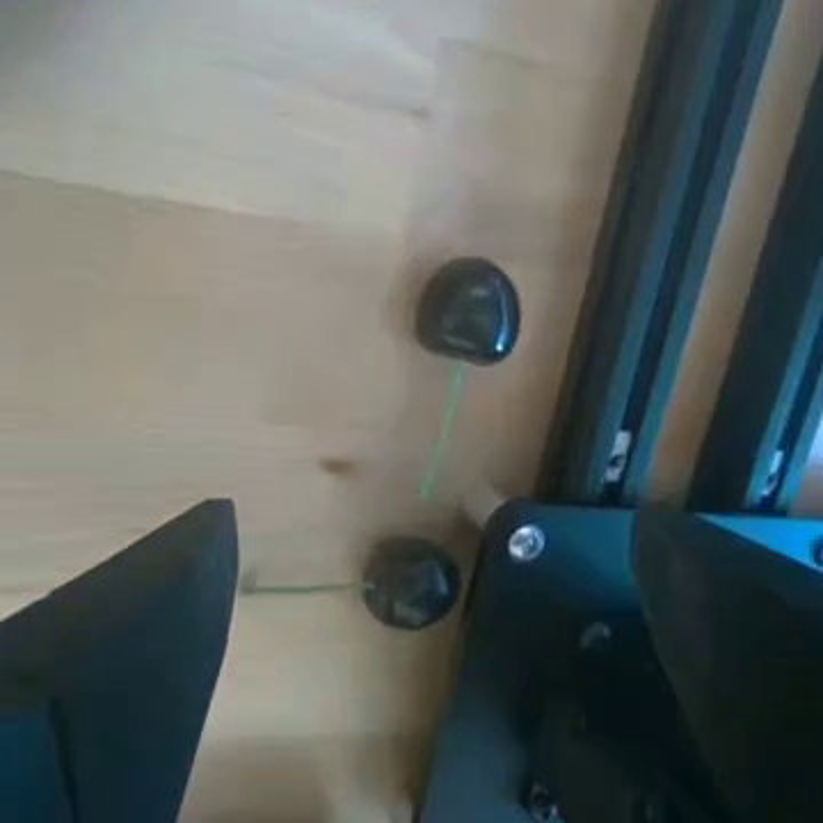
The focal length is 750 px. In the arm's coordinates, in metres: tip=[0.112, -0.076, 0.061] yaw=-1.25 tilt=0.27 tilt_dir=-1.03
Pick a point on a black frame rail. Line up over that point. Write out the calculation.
Black frame rail: pixel (698, 248)
Spot straight below the gripper: (341, 393)
Error right in the image ≈ 0.087 m
Error up in the image ≈ 0.034 m
Image right, in the arm's axes = (cos(yaw), sin(yaw)) = (cos(-1.25), sin(-1.25)) = (0.315, -0.949)
Image up, in the arm's axes = (-sin(yaw), cos(yaw)) = (0.949, 0.315)
Move = error right * image right + error up * image up = 0.087 * (0.315, -0.949) + 0.034 * (0.949, 0.315) = (0.060, -0.072) m
New position = tip + move = (0.112, -0.076) + (0.060, -0.072) = (0.172, -0.148) m
Distance to move = sqrt(0.060^2 + (-0.072)^2) = 0.094 m
Lined up before moving (within 0.02 m)? 0.094 >= 0.02, so no
